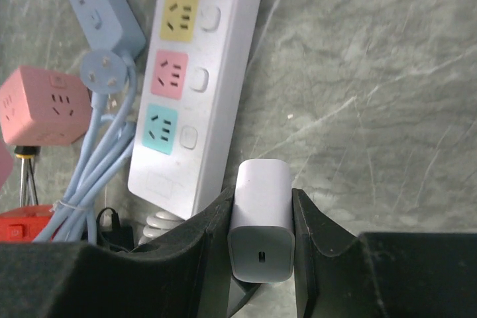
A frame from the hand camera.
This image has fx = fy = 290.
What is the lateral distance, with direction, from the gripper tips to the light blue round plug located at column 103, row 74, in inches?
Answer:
left 5.4 in
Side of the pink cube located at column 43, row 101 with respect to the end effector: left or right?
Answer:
left
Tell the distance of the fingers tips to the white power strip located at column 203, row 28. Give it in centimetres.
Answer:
12.7 cm
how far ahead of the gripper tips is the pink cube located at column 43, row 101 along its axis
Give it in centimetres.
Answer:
13.4 cm
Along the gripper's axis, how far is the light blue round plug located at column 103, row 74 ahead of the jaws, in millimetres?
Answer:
121 mm
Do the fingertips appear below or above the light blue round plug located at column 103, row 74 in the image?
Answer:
below
